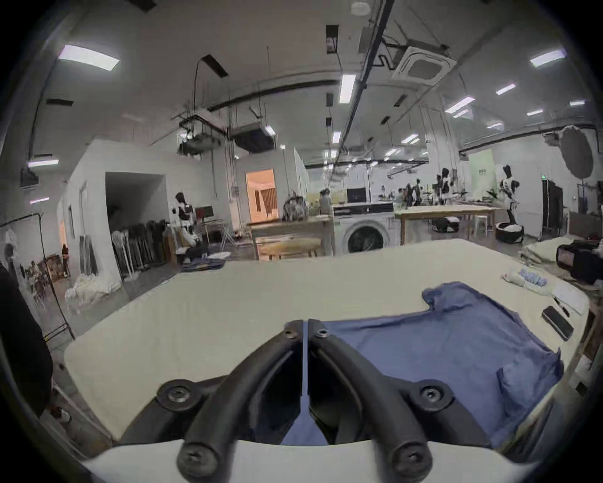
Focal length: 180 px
Q: Need depth of pixel (353, 191) from the camera. Give it in m.
A: 7.80 metres.
Q: Given pixel (157, 205) and pixel (264, 308), return the one farther from the camera.
A: Pixel (157, 205).
Q: Camera distance of pixel (299, 302)? Give it in m.
A: 0.60 metres.
Q: Pixel (353, 191) to pixel (299, 302), how far? Give it in m.
A: 8.00 metres.
Q: Ranking pixel (145, 272) and pixel (251, 203) by distance from the camera, which comes out farther?
A: Pixel (251, 203).
